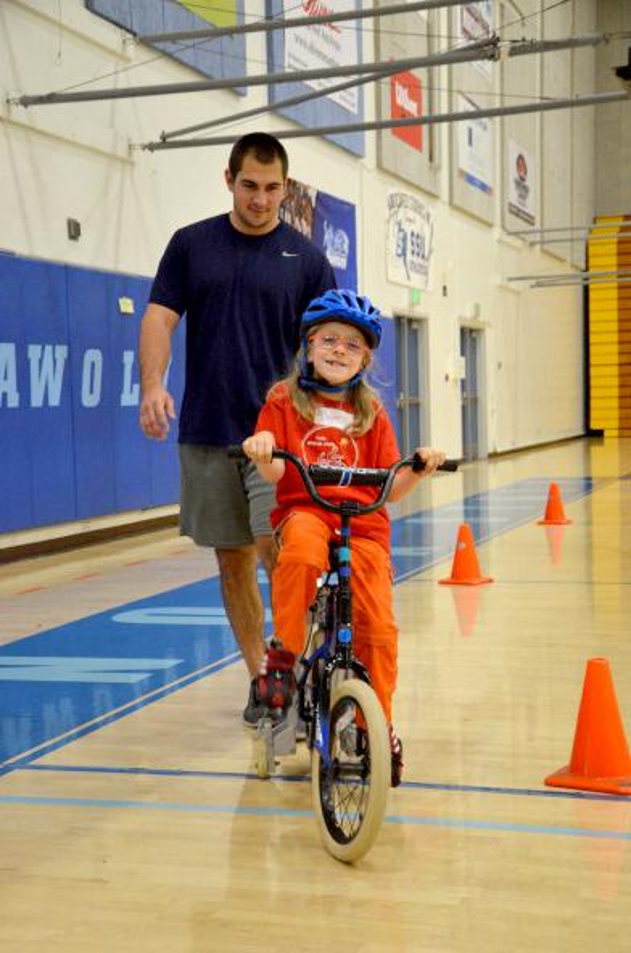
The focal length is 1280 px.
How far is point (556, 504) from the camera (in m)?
10.984
